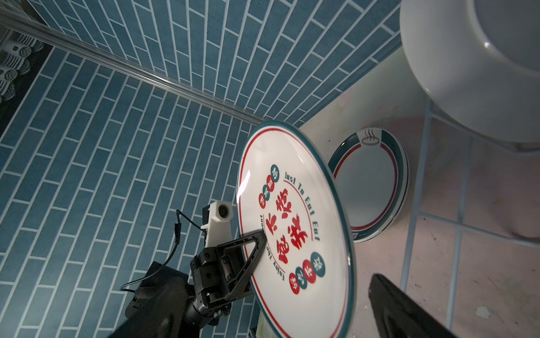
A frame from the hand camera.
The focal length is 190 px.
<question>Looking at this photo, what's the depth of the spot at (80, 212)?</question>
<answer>It's 56.6 cm away.</answer>
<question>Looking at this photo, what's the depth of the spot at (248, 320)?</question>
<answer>It's 68.9 cm away.</answer>
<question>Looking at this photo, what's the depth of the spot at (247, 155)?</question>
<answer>It's 23.1 cm away.</answer>
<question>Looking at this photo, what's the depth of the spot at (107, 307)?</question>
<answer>It's 55.7 cm away.</answer>
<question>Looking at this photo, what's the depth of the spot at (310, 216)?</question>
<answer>It's 15.5 cm away.</answer>
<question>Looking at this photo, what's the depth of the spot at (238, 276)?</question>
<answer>It's 22.9 cm away.</answer>
